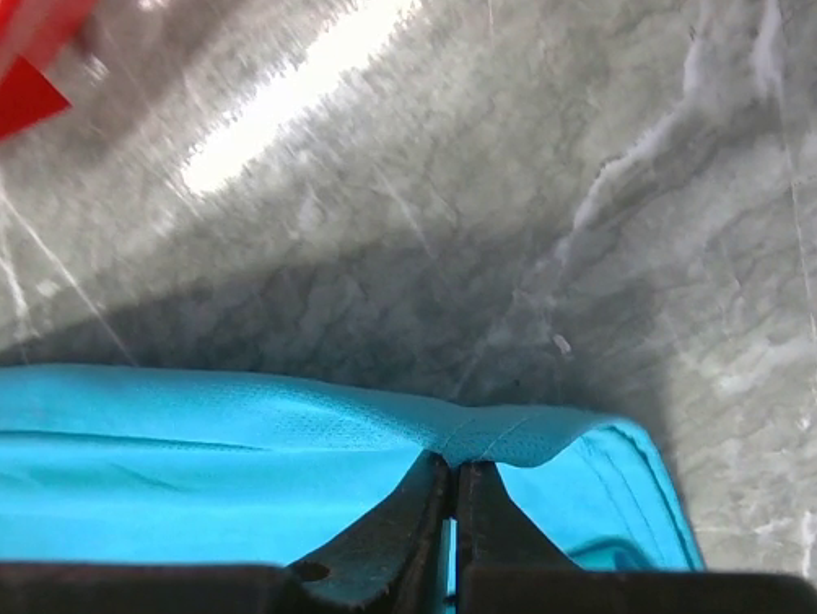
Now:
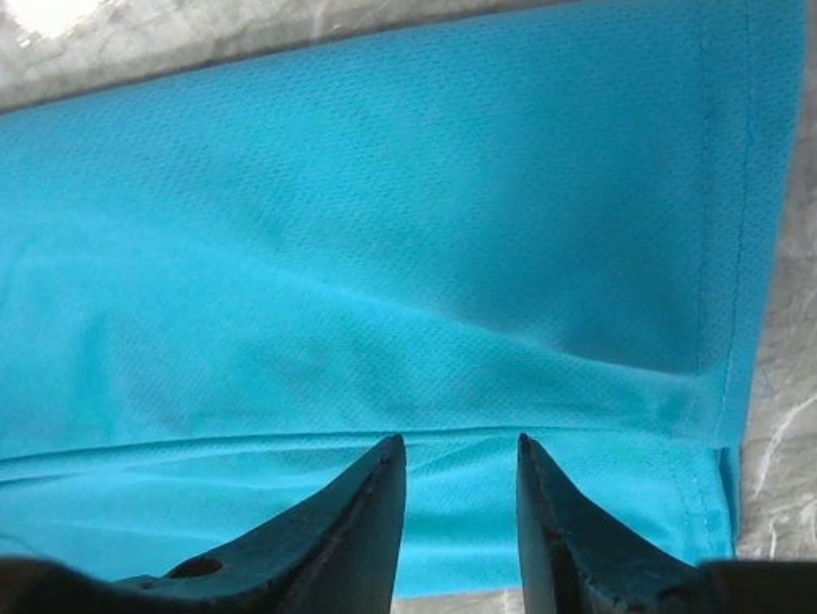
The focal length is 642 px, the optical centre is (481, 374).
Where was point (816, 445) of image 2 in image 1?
out of view
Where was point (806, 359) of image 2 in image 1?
hidden
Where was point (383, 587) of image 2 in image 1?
on the gripper
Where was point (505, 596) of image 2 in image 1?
out of view
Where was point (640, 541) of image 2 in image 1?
on the gripper
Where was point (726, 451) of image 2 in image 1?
out of view
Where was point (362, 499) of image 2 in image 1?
on the gripper
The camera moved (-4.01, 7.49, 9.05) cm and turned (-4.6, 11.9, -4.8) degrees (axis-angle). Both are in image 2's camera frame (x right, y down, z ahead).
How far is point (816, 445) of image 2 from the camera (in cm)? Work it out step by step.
In image 1: out of view, so can't triangulate
Depth ≈ 20.7 cm
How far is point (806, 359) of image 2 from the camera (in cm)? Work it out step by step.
In image 1: hidden, so can't triangulate
Depth ≈ 18.4 cm
